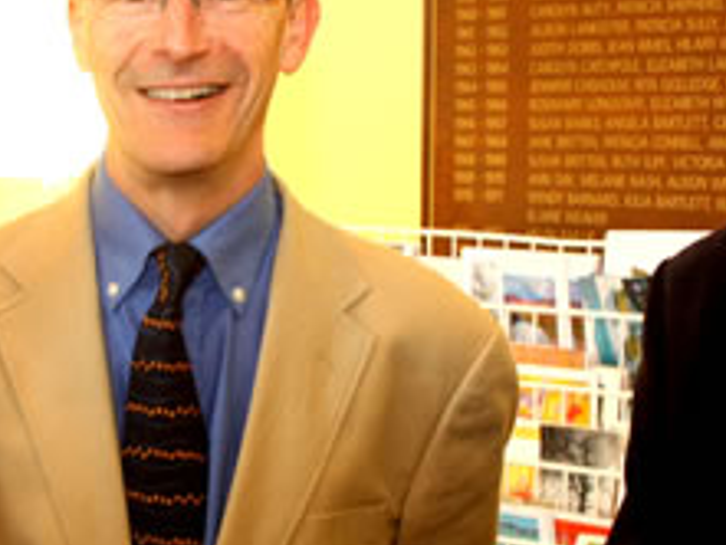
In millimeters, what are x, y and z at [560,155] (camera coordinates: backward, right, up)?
(-2928, 350, 209)

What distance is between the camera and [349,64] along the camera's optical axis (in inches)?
130

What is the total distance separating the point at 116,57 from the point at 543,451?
113 cm

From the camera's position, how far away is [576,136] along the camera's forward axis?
291 centimetres

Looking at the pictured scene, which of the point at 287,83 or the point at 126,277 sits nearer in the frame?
the point at 126,277

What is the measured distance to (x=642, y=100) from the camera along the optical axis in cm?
281

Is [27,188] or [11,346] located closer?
[11,346]

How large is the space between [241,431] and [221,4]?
48 centimetres

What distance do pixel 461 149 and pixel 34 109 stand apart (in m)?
1.38

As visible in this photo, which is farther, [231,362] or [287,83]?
[287,83]

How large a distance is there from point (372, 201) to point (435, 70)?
315mm

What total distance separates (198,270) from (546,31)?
1314 millimetres

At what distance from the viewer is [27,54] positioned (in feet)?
13.3

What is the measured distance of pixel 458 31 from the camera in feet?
10.1

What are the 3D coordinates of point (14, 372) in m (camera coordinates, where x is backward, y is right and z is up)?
(-1.73, -0.39, -0.11)

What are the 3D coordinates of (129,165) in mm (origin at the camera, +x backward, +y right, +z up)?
(-1831, -271, 124)

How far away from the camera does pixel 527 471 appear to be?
2626mm

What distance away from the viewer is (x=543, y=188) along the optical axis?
9.67 feet

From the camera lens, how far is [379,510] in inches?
71.4

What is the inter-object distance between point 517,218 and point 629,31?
15.6 inches

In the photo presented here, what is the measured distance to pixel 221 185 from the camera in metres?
1.83
